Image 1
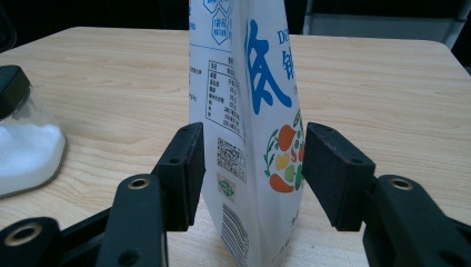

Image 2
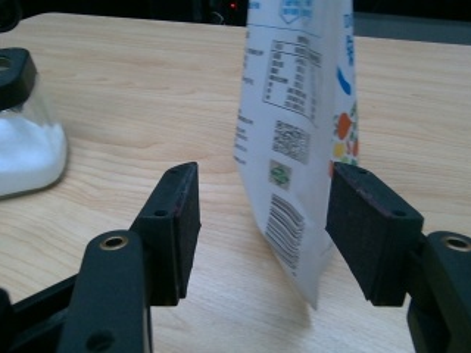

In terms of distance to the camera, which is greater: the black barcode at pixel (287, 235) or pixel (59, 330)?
The black barcode at pixel (287, 235)
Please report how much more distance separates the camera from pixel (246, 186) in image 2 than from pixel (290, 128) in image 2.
Approximately 1.3 in
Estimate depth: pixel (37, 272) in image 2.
Approximately 7.2 in
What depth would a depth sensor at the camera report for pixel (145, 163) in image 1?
Approximately 8.5 in
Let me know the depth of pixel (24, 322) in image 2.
Approximately 2.5 in
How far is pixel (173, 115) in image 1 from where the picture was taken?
Approximately 10.7 in
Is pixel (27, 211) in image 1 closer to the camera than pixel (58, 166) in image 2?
Yes
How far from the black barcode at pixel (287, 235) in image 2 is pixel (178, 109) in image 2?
Approximately 8.2 in
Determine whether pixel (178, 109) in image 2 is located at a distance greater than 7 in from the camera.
Yes
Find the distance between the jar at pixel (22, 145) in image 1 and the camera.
Approximately 7.8 in
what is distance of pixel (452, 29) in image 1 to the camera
Approximately 46.3 in
